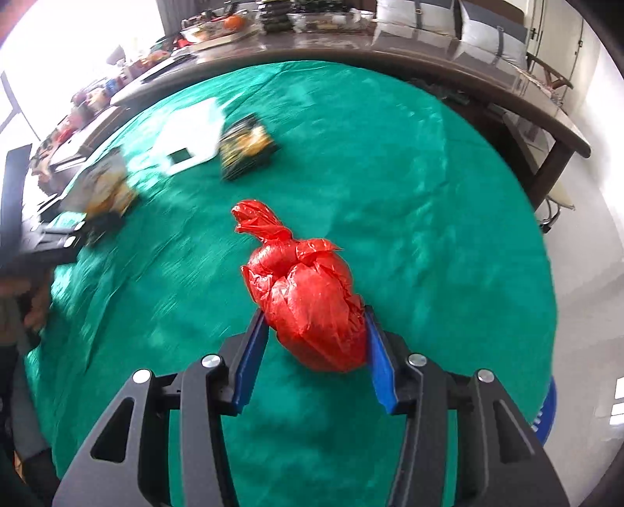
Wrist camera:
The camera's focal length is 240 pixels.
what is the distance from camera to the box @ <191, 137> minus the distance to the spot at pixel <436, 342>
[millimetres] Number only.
54
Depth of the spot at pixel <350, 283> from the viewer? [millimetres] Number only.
111
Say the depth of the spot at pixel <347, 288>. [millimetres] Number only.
108
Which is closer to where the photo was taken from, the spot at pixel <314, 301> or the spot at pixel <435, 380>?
spot at pixel <435, 380>
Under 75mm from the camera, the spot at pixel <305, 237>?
nope
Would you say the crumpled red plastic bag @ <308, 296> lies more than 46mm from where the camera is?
yep
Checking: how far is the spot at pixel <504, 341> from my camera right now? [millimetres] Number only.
112
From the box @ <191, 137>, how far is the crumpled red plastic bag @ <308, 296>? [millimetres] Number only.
178
